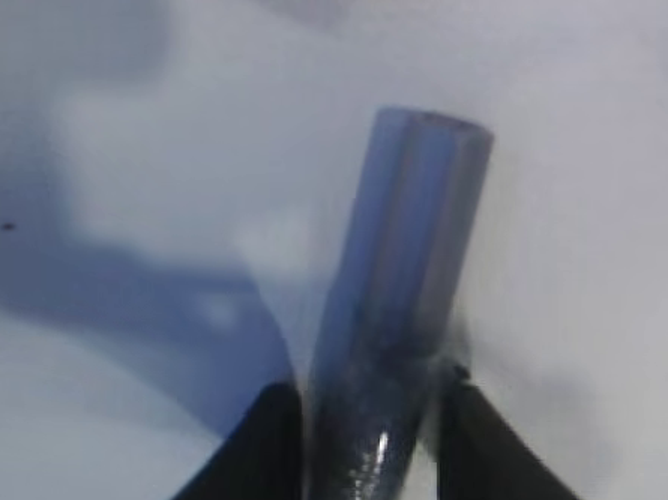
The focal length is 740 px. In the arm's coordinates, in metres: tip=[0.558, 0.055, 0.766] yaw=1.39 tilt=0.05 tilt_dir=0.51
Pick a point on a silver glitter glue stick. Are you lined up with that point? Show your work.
Silver glitter glue stick: pixel (394, 346)
Spot straight below the gripper: (370, 439)
Gap right in the picture ≈ 0.003 m
Gap up in the picture ≈ 0.024 m
Picture right, in the arm's axes = (cos(yaw), sin(yaw)) = (cos(1.39), sin(1.39)) = (0.180, 0.984)
Picture up, in the arm's axes = (-sin(yaw), cos(yaw)) = (-0.984, 0.180)
Move = gap right · picture right + gap up · picture up = 0.003 · (0.180, 0.984) + 0.024 · (-0.984, 0.180) = (-0.023, 0.007) m
Goal = tip + move = (0.558, 0.055) + (-0.023, 0.007) = (0.535, 0.062) m
Distance to move = √((-0.023)² + 0.007²) = 0.024 m
Lined up (within 0.02 m)? 0.024 ≥ 0.02, so no
